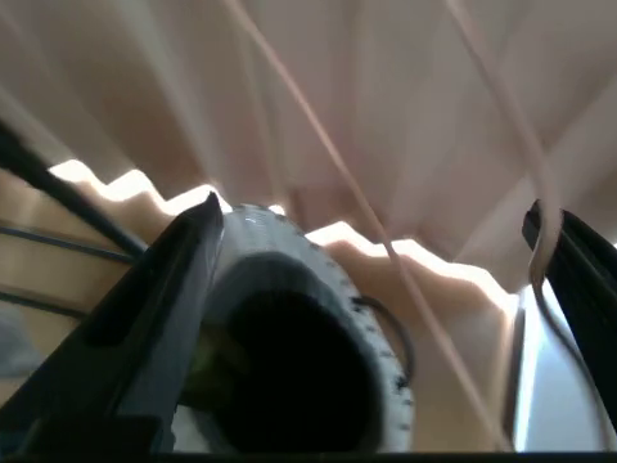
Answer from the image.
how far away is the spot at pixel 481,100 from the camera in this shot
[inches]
20.2 inches
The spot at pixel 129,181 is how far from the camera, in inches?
46.1 inches
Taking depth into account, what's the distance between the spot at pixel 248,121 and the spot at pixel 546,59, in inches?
18.4 inches
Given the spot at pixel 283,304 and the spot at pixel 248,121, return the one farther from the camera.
the spot at pixel 283,304
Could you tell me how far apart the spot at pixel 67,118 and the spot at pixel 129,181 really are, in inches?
11.1 inches
